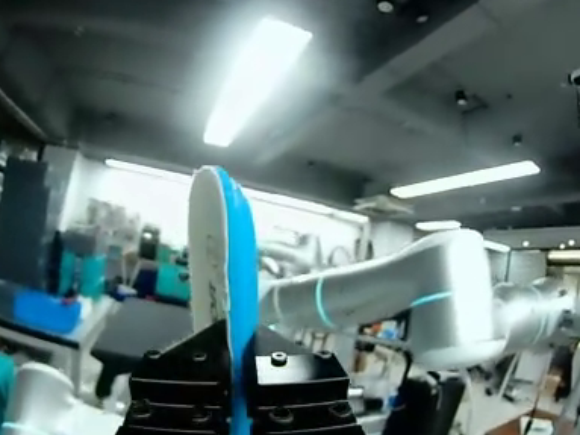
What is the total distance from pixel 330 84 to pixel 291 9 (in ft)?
2.499

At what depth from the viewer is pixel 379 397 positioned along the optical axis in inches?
77.25

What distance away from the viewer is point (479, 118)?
291.2cm

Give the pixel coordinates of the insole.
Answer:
(226, 278)

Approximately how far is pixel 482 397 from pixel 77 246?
4014 millimetres

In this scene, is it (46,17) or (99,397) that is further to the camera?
(46,17)

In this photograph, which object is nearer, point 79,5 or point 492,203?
point 79,5

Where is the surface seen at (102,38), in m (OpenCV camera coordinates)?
(-1.784, -1.790, 2.398)

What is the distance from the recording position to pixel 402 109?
8.989 feet

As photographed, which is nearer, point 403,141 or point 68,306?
point 68,306

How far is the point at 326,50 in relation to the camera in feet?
8.002

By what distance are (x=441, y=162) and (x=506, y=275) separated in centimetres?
308.6

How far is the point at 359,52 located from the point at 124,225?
3997 millimetres

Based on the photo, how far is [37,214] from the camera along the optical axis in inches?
53.59

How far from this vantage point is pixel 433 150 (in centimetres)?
355.8

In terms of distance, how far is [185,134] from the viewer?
451.6cm

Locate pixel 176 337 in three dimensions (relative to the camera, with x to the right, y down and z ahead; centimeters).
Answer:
(-57.8, 63.7, 152.6)

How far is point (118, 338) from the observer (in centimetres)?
123.2
